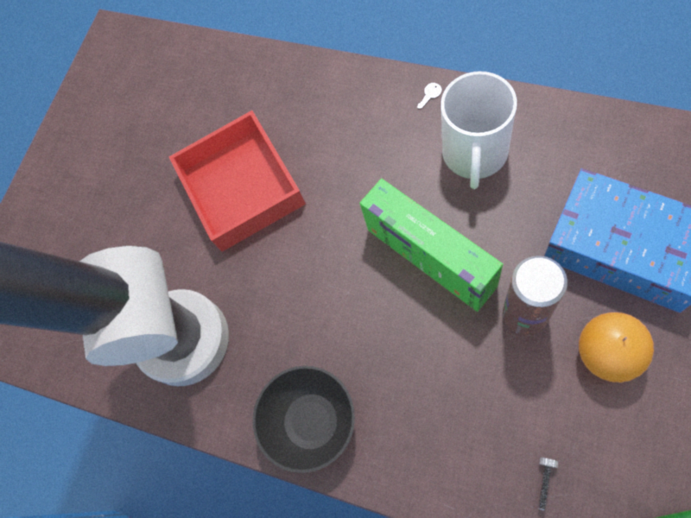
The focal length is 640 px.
How far back from the lens is the mug at (477, 113) (m)?
Answer:
Depth: 0.833 m.
The bowl at (303, 419) and the bolt at (546, 479): distance (m)?
Answer:
Roughly 0.276 m in a straight line.
Give me the depth of the spot at pixel (211, 136). I need it in m.
Answer:
Depth: 0.864 m.
What's the distance to the bolt at (546, 479) from the camera position (m)?
Answer:
It's 0.686 m away.
For this image, determine the depth of the bowl at (303, 419). I need it in m.
Answer:
The bowl at (303, 419) sits about 0.755 m away.
Determine whether the tray at (237, 181) is positioned at a distance of less than 0.4 m from the camera. Return a boolean.
Answer:
false
Does the camera see the spot at pixel (389, 463) at a greater distance than the spot at pixel (564, 285)? Return a boolean.
Answer:
true
